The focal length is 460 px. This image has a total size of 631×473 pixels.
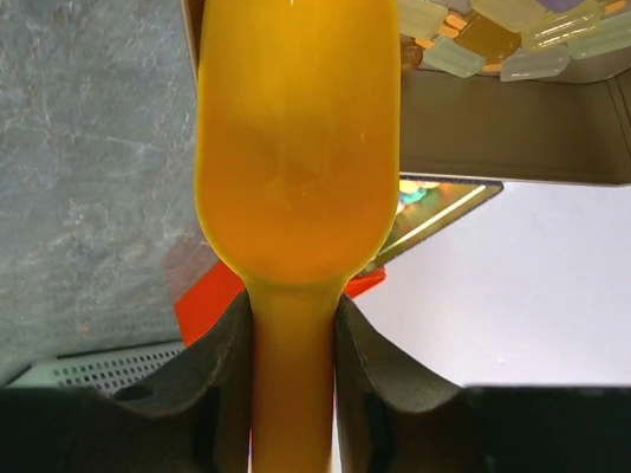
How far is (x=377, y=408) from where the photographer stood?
0.066 meters

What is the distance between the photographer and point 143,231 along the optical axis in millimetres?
333

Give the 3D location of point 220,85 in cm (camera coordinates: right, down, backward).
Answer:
(-2.4, -3.9, -11.7)

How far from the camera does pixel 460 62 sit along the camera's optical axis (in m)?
0.204

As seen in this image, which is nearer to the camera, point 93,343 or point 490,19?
point 490,19

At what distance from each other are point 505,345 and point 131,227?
470mm

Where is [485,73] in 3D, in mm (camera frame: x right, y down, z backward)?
(76, -73, -209)

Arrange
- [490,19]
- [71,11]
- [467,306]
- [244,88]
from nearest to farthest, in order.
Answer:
[244,88], [71,11], [490,19], [467,306]

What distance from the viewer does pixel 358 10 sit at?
0.391ft

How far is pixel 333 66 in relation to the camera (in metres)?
0.117

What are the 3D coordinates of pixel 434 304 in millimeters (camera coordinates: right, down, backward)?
(161, 92, -632)

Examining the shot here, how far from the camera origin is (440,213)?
438 millimetres

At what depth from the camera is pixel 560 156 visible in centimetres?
20.1

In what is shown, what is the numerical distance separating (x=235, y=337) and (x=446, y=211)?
35.9 cm

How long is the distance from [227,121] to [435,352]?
0.573 m

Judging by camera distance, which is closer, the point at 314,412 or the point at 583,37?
the point at 314,412

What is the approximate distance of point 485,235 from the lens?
23.65 inches

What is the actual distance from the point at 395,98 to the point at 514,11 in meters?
0.095

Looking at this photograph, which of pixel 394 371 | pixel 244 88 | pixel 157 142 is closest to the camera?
pixel 394 371

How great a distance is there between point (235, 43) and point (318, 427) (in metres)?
0.101

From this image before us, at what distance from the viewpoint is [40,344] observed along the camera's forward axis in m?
0.471

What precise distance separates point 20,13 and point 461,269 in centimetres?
55.9

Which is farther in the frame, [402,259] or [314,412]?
[402,259]
